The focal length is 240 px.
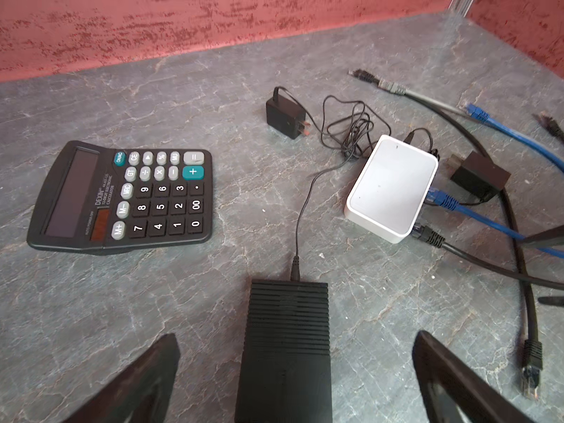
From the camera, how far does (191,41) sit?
45.7 centimetres

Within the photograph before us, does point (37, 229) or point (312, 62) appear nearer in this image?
point (37, 229)

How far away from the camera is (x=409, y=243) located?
25.1 cm

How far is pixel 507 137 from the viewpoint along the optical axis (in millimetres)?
336

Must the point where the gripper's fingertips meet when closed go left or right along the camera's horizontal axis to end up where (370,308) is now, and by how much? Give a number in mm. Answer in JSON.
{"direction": "right", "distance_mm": 78}

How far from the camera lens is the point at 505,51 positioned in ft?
1.505

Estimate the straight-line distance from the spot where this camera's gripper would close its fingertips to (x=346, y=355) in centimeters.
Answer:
13.3

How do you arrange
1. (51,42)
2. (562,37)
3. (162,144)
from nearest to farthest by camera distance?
(162,144) < (51,42) < (562,37)

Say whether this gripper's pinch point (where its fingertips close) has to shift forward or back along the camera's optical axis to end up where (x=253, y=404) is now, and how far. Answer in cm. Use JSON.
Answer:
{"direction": "forward", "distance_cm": 6.9}

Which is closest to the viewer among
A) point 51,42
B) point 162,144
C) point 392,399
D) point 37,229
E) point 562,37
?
point 392,399

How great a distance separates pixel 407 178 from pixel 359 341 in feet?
0.536

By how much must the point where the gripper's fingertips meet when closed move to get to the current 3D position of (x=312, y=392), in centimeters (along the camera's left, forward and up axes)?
(-1.7, 7.2, -6.8)

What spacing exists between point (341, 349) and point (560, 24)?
2.365 feet

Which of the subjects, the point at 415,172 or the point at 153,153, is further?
the point at 153,153

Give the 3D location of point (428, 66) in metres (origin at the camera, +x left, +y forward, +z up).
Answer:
(-0.275, 0.429, 0.254)

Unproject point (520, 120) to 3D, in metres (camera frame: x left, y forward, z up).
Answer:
(-0.377, 0.354, 0.134)

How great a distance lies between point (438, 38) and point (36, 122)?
2.346 ft

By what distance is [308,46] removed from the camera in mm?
459

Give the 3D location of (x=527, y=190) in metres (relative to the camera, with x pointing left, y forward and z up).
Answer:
(-0.314, 0.286, 0.025)

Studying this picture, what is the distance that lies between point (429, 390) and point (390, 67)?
1.584 feet

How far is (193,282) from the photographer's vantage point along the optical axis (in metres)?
0.232

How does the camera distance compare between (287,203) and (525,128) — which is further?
(525,128)

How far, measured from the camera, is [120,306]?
222mm

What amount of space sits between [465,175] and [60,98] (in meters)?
0.571

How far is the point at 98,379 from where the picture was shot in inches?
7.66

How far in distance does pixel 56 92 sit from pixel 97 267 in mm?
305

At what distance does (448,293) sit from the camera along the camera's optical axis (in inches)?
8.81
